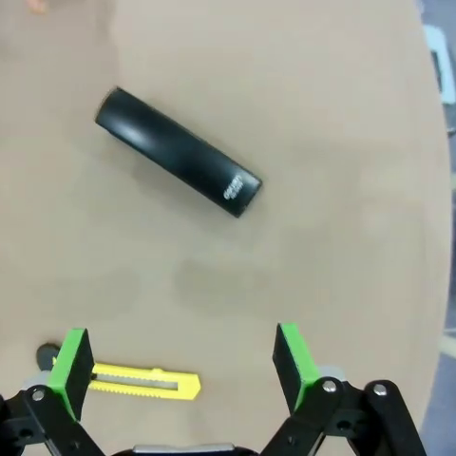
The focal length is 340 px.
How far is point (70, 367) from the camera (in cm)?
10.8
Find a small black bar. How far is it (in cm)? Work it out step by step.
Pixel: (193, 161)
Opposite edges: (103, 101), (250, 199)
Size in the image = √((250 − 103)² + (199 − 101)²) = 177 px
True size ≈ 11.1 cm
Depth = focal length × true size / size in the image = 340 × 11.1 / 177 = 21.3 cm
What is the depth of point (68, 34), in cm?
25.5
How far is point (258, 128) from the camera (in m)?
0.238
